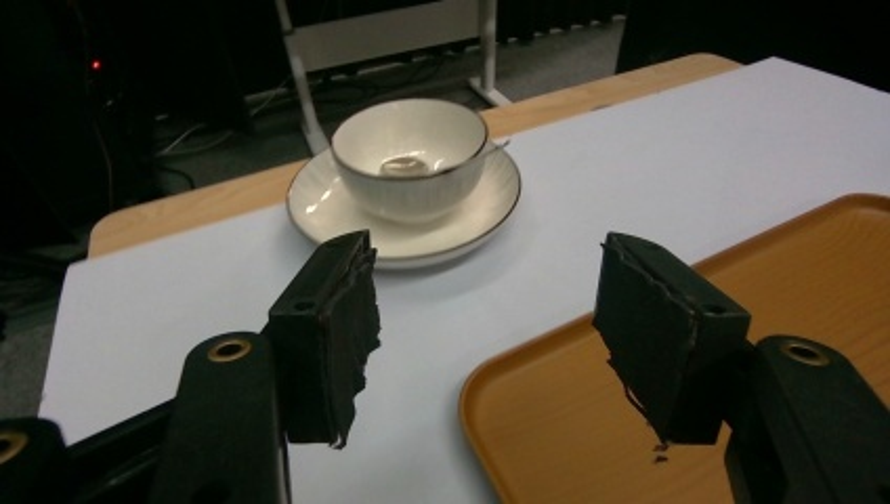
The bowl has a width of 10.3 centimeters.
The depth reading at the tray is 23.1 centimeters.
